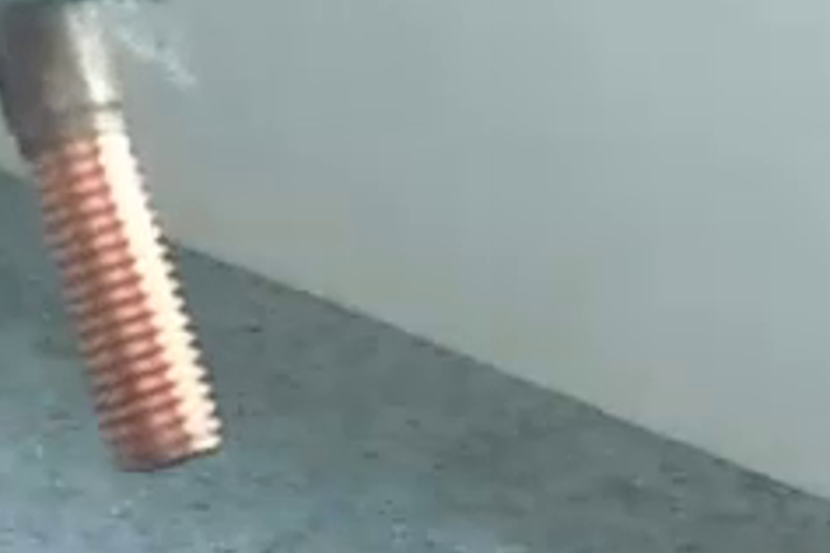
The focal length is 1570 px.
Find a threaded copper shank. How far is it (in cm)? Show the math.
Location: (134, 341)
Edge pixels: (71, 118), (170, 464)
Size in pixels = √((170 − 71)² + (464 − 118)²) = 360 px
Real size ≈ 3.0 cm
Depth = focal length × real size / size in pixels = 1570 × 3.0 / 360 = 13.1 cm
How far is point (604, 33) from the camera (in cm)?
51.2
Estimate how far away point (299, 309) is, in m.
0.61
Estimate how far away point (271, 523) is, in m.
0.46
